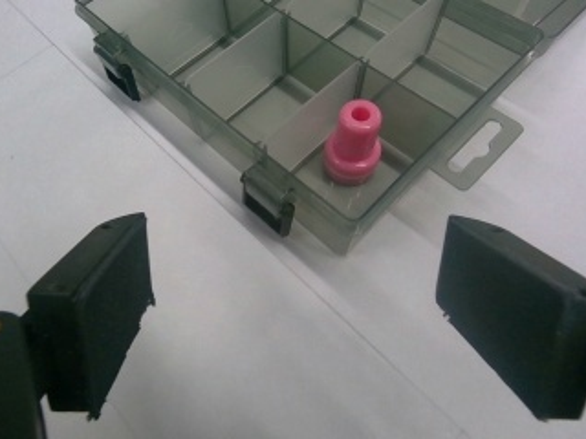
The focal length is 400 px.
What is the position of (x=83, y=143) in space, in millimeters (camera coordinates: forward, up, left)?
(211, 42, 116)

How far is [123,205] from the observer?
0.639 feet

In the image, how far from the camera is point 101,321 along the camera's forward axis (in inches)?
2.74

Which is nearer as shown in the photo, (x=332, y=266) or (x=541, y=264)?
(x=541, y=264)

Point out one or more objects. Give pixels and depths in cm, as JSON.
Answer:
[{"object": "box", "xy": [237, 75], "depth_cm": 19.6}, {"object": "plug", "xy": [350, 145], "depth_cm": 17.4}]

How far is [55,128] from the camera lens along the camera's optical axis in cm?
21.5

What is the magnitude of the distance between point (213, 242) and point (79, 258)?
113 millimetres

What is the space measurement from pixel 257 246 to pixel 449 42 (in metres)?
0.160

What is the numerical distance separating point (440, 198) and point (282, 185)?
0.274 ft

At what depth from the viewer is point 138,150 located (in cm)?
20.8

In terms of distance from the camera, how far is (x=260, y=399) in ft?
0.518

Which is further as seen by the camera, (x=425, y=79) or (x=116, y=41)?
(x=425, y=79)

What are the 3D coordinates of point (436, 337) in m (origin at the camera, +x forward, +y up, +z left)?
(0.169, -0.049, -0.058)

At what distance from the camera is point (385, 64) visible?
20.1 cm

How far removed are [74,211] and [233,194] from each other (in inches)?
3.23

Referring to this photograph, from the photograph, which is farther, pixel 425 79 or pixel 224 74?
pixel 425 79

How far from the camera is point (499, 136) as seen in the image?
6.64 inches

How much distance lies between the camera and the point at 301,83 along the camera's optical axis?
0.731 ft
